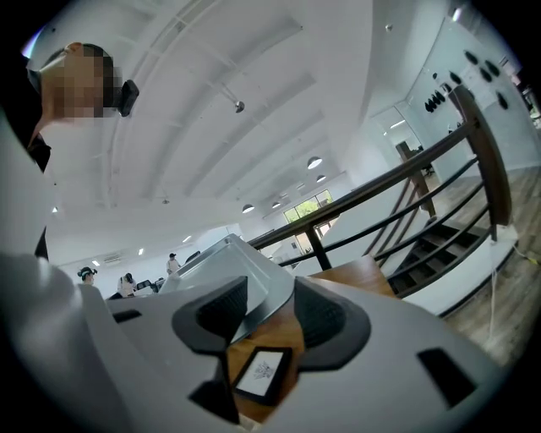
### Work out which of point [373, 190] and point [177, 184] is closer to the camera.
point [373, 190]

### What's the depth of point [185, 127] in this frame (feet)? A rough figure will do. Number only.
7

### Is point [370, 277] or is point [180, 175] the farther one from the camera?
point [180, 175]

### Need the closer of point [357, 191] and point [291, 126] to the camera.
point [357, 191]

